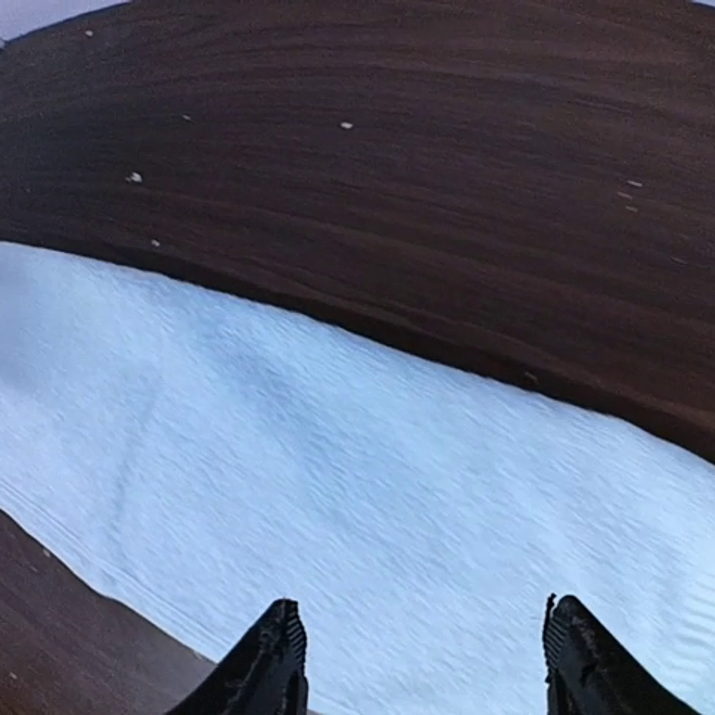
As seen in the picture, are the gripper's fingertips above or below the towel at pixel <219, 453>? below
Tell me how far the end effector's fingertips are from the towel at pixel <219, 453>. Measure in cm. around 15.6 cm
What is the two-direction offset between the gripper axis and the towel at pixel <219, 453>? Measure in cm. left 9.3 cm, down 4.2 cm
